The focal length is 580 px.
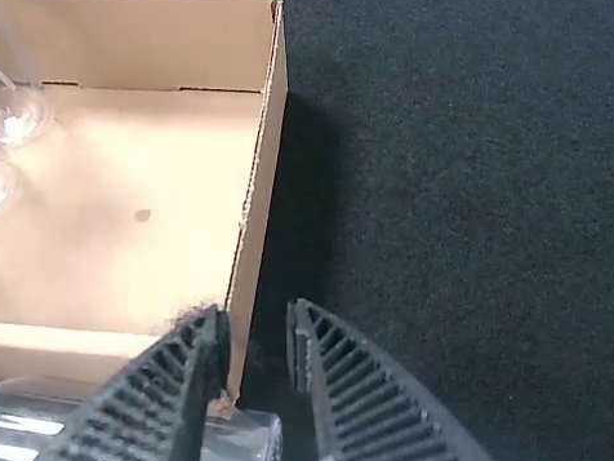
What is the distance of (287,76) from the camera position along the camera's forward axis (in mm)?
277

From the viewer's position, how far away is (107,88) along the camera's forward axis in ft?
0.90

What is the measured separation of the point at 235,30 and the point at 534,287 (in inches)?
6.00

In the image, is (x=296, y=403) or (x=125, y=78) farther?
(x=125, y=78)

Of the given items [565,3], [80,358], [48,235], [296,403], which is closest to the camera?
[80,358]

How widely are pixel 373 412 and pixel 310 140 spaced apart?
0.17 metres

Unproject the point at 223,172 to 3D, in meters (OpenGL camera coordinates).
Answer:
(-0.035, 0.025, -0.247)

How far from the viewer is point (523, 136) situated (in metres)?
0.25

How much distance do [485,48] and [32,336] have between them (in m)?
0.23

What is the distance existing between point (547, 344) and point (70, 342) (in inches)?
6.10

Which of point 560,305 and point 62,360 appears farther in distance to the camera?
point 560,305

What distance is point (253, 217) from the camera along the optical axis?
189 mm

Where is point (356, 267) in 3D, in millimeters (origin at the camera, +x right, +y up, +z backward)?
(19, -14, -223)

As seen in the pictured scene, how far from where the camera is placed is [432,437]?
9.3 centimetres

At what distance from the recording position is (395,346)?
20.6 cm

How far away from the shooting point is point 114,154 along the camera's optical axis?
25.5cm

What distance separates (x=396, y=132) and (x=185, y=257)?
0.346ft

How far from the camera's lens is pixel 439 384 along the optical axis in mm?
199

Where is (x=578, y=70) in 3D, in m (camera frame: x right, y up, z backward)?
(0.121, 0.071, -0.268)

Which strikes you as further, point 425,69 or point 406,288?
point 425,69

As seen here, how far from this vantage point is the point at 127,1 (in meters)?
0.23

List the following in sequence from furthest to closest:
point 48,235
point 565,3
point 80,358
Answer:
1. point 565,3
2. point 48,235
3. point 80,358

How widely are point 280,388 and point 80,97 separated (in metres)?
0.17
